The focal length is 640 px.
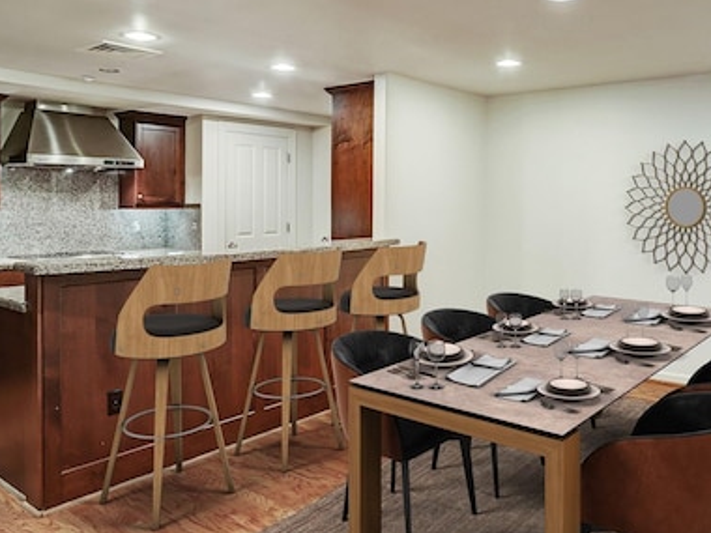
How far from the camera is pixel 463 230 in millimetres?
5669

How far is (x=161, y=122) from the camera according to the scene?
6.57m

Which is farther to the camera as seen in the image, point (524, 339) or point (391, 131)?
point (391, 131)

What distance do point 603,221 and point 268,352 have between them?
9.77ft

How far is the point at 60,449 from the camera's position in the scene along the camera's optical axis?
10.7 ft

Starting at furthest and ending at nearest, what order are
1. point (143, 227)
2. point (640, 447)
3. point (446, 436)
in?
1. point (143, 227)
2. point (446, 436)
3. point (640, 447)

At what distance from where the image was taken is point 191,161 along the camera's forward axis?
6.74 metres

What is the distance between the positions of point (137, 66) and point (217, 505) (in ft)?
10.3

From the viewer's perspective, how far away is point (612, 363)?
2539 mm

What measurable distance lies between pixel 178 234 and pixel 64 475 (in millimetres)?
4005

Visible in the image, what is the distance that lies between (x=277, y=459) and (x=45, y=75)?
3494 millimetres

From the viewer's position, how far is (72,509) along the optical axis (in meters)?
3.25

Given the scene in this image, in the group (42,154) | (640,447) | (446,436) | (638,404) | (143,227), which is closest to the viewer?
(640,447)

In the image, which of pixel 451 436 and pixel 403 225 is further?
pixel 403 225

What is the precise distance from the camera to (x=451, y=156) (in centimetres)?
548

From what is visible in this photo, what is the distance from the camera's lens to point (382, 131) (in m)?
4.83

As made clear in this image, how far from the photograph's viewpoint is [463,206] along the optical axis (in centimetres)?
565

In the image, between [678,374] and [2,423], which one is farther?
[678,374]

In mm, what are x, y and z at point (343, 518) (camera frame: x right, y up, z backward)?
(-38, -1107, -2948)

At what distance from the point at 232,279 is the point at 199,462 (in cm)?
100

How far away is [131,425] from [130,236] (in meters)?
3.56

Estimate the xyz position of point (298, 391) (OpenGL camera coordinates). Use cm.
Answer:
(-34, -79, -422)

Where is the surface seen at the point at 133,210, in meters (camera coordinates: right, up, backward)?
(-2.18, 0.58, -6.77)
